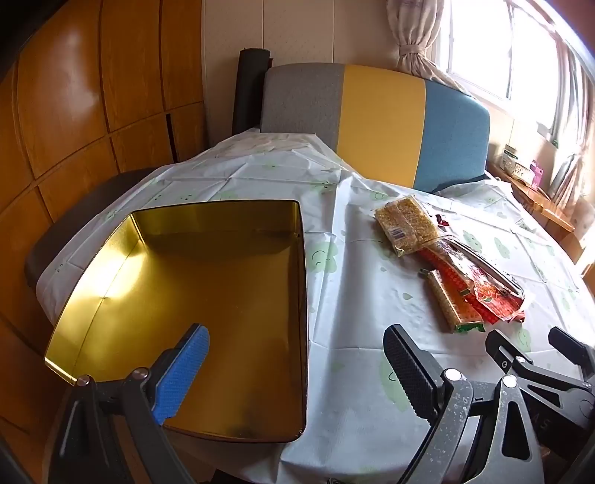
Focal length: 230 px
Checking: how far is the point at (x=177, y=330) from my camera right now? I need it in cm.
21.4 centimeters

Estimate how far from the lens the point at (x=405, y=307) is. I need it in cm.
23.7 centimeters

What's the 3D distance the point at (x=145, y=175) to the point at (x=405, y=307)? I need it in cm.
75.9 centimeters

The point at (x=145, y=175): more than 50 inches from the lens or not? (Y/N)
N

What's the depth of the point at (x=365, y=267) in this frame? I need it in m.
0.283 meters

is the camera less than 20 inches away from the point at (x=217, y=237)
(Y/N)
Y

